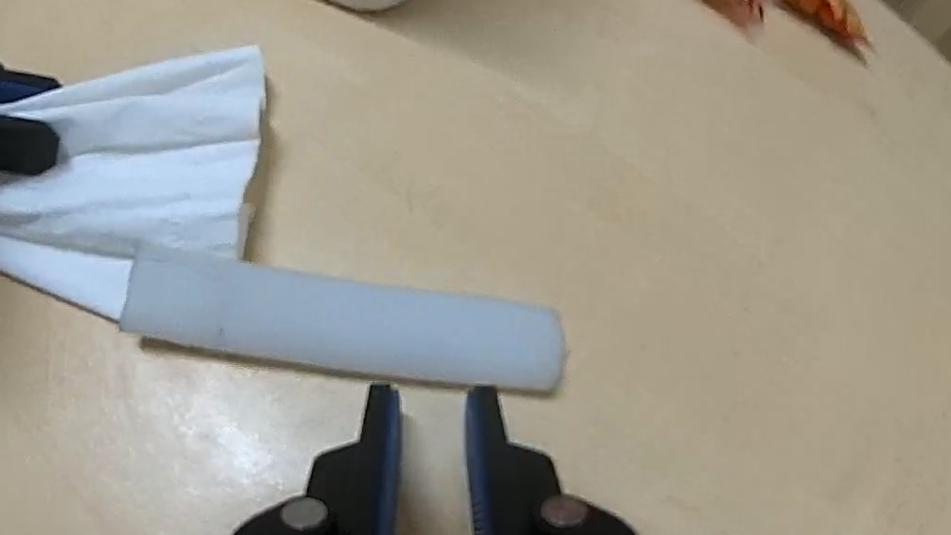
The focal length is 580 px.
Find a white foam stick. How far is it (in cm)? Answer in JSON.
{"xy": [192, 298], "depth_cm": 12.8}
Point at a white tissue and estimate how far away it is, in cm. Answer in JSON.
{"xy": [156, 163], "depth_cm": 14.4}
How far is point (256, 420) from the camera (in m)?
0.128
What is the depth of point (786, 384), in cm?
15.1
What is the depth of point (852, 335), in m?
0.163
